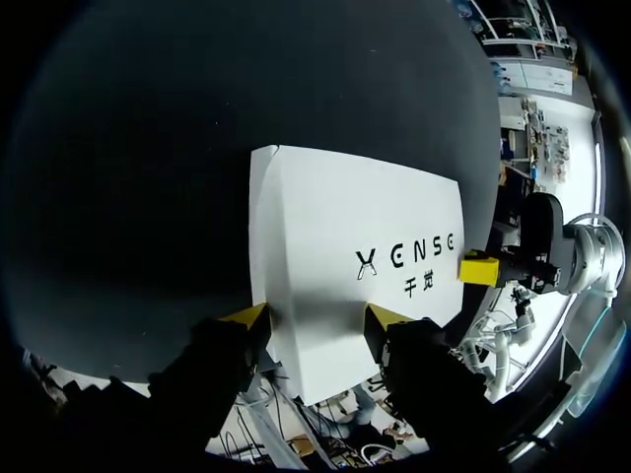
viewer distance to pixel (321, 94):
12.8cm
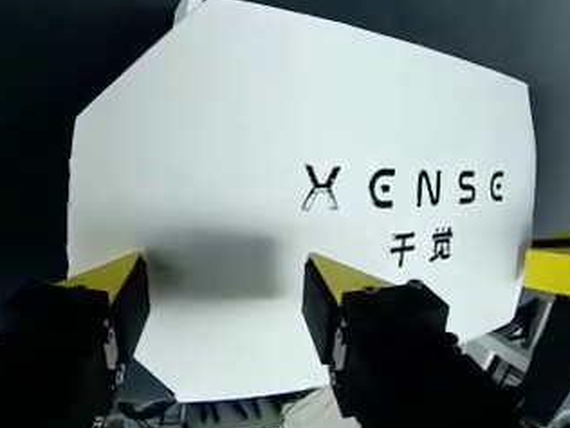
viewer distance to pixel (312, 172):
12.9cm
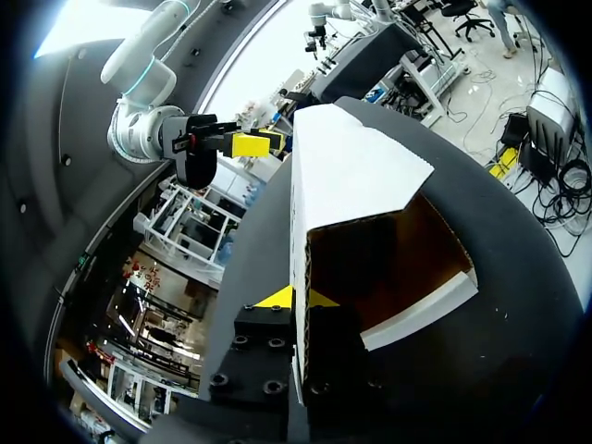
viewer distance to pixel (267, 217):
49.9cm
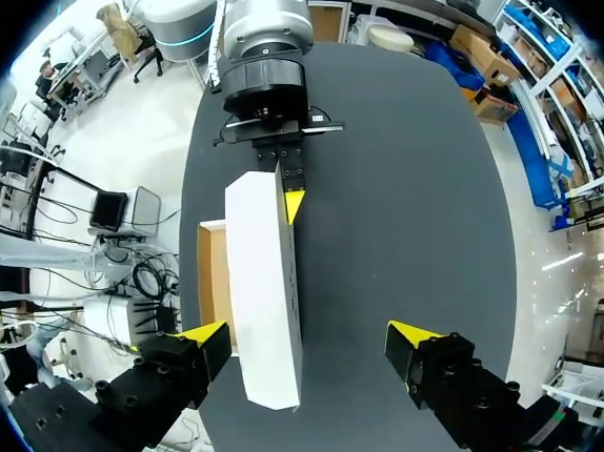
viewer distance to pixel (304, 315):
31.7cm
